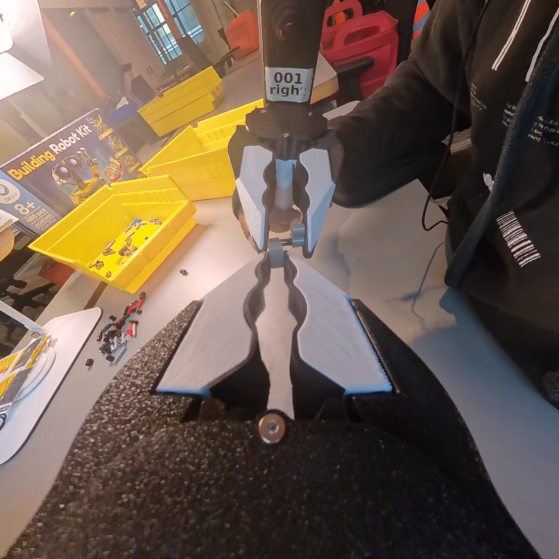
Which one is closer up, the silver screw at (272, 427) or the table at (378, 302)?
the silver screw
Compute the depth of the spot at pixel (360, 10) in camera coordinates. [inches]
38.6in
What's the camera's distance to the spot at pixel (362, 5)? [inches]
115.9in
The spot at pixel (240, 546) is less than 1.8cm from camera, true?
no
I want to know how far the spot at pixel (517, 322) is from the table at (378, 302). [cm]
9.9cm
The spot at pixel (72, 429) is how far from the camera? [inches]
11.1in
